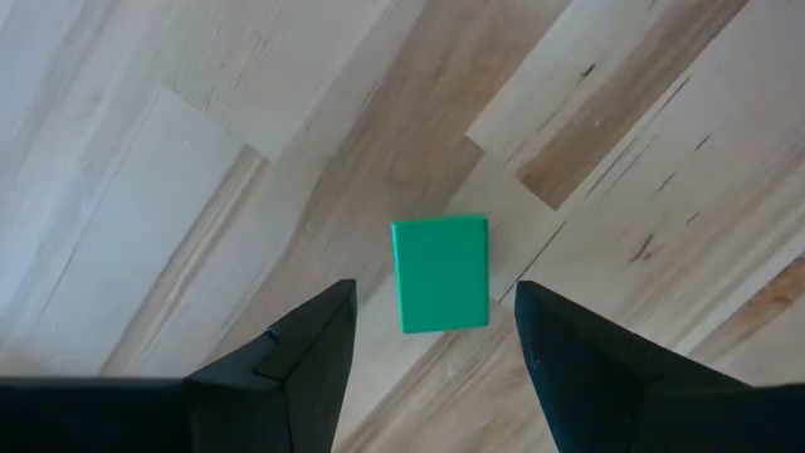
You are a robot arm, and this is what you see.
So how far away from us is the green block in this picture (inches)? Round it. 5
